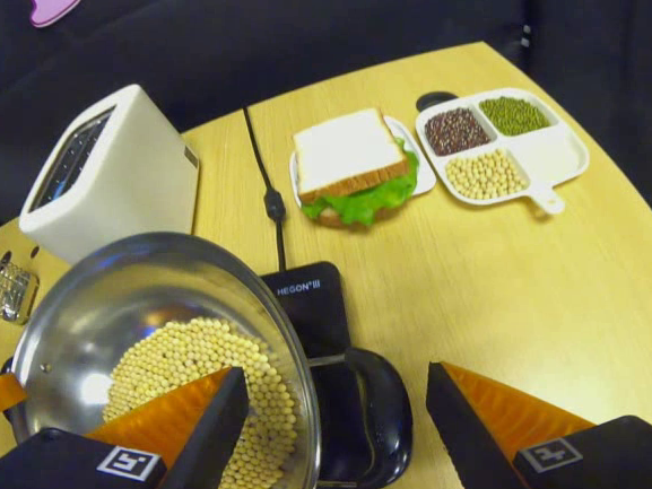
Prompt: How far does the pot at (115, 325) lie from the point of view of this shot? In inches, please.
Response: 10.5 inches.

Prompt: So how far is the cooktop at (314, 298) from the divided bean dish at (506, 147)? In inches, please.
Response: 10.2 inches.

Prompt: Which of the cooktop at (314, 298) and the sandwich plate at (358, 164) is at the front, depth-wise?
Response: The cooktop.

